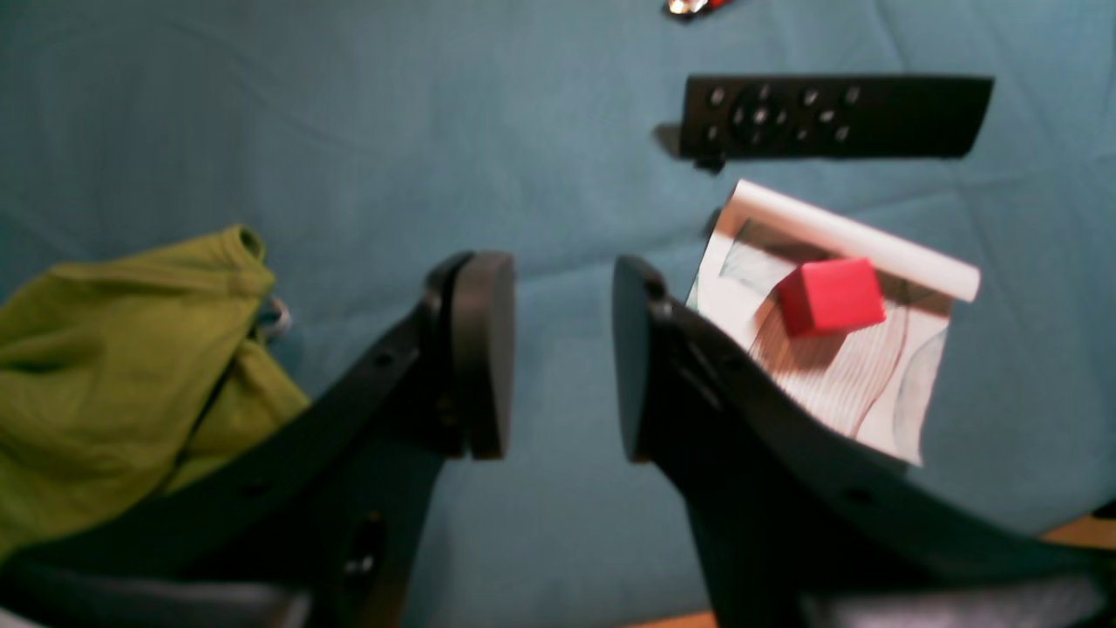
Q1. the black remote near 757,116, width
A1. 3.9 cm

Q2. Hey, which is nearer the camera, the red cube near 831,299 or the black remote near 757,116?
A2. the red cube

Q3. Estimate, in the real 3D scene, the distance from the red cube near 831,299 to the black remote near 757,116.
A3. 10.2 cm

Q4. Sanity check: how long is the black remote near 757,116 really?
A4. 15.4 cm

